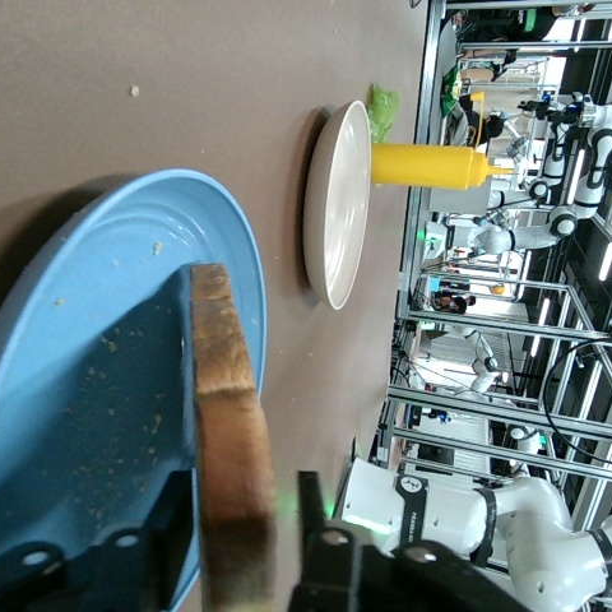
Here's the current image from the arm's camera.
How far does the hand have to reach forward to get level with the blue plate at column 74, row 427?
0.6 in
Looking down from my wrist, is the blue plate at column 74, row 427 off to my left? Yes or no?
Yes
